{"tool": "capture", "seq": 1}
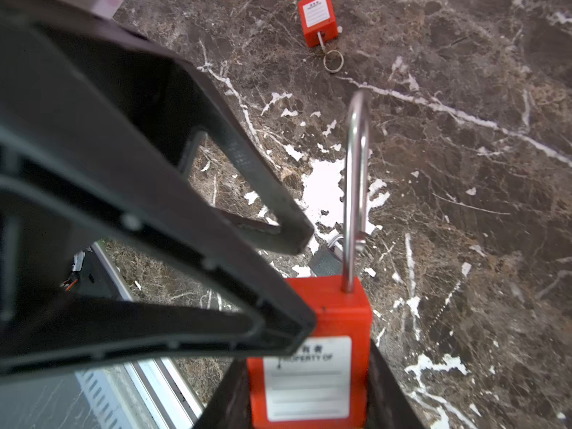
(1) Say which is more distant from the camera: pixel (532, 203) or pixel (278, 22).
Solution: Pixel (278, 22).
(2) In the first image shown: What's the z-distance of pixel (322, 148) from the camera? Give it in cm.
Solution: Roughly 27.8 cm.
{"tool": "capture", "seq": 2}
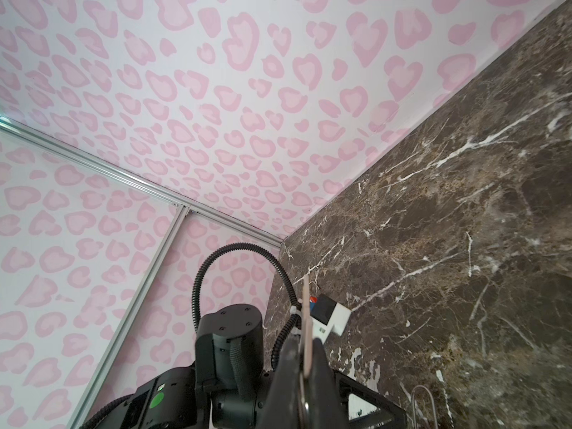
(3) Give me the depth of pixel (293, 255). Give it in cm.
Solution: Roughly 81.0 cm.
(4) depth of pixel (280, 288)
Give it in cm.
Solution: Roughly 80.6 cm.
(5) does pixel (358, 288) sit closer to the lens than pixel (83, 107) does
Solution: Yep.
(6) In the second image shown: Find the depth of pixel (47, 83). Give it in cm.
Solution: Roughly 66.6 cm.
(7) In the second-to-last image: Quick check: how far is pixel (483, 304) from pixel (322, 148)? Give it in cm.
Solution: Roughly 21.3 cm.
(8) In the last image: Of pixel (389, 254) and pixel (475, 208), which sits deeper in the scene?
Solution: Pixel (389, 254).
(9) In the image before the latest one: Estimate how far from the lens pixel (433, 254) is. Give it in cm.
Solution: Roughly 22.4 cm.
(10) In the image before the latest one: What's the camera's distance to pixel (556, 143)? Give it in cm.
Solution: Roughly 20.0 cm.
